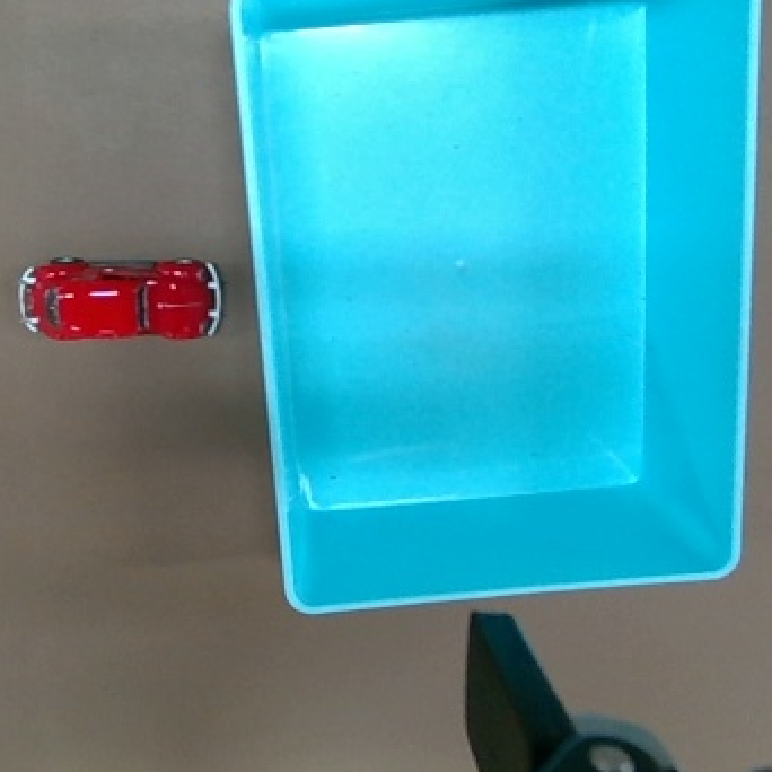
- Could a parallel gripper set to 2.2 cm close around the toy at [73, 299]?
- no
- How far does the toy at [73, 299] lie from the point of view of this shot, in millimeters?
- Roughly 487 mm from the viewpoint.
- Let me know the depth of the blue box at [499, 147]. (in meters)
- The camera is 0.509 m from the blue box at [499, 147].
